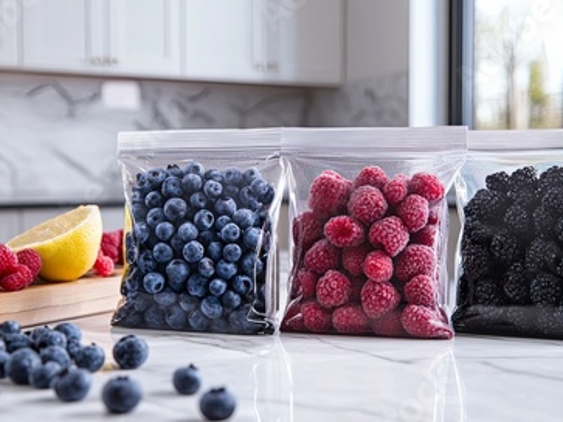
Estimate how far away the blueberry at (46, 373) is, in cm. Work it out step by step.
Opposite edges: (53, 361), (35, 388)
Real size ≈ 2.8 cm
Apparent size = √((53 - 35)² + (388 - 361)²) = 32 px
Focal length ≈ 870 px
Depth = focal length · real size / apparent size = 870 · 2.8 / 32 = 76.1 cm
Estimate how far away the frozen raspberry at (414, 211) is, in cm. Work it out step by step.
Opposite edges: (412, 194), (412, 232)
Real size ≈ 4.6 cm
Apparent size = 232 - 194 = 38 px
Depth = focal length · real size / apparent size = 870 · 4.6 / 38 = 105.3 cm
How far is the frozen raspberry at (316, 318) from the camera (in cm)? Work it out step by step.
Opposite edges: (314, 301), (314, 332)
Real size ≈ 3.7 cm
Apparent size = 332 - 301 = 31 px
Depth = focal length · real size / apparent size = 870 · 3.7 / 31 = 103.8 cm
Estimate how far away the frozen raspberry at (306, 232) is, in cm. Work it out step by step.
Opposite edges: (307, 210), (307, 249)
Real size ≈ 4.8 cm
Apparent size = 249 - 210 = 39 px
Depth = focal length · real size / apparent size = 870 · 4.8 / 39 = 107.1 cm
